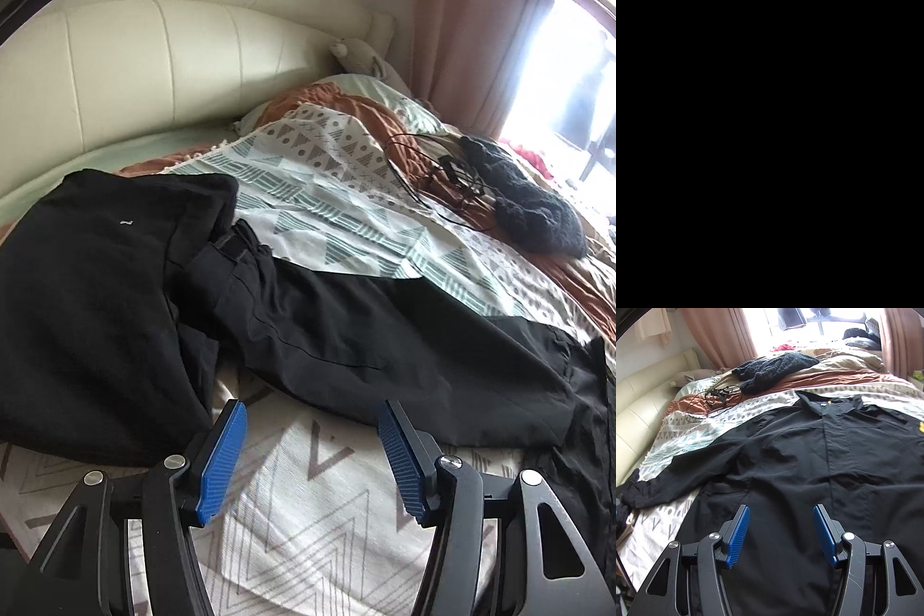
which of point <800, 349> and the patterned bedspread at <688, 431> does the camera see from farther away point <800, 349>
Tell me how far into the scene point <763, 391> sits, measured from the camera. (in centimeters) 68.5 centimeters
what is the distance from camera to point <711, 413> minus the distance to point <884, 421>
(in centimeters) 44.4 centimeters
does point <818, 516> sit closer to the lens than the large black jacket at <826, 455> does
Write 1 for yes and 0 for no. 1
